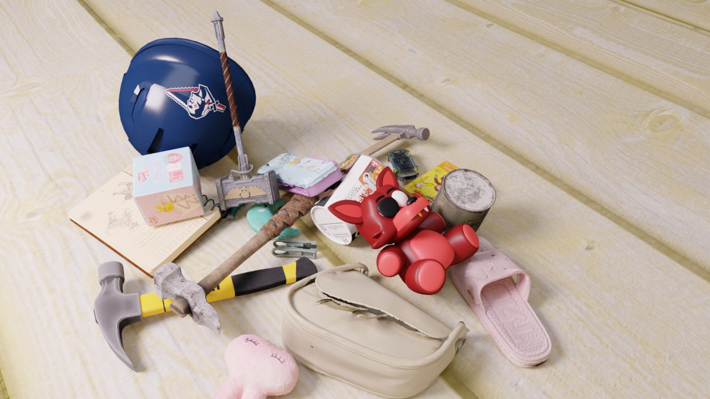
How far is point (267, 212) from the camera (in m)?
0.877
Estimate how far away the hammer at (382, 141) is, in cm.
99.9
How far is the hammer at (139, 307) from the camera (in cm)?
76.2
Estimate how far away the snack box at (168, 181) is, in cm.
84.4
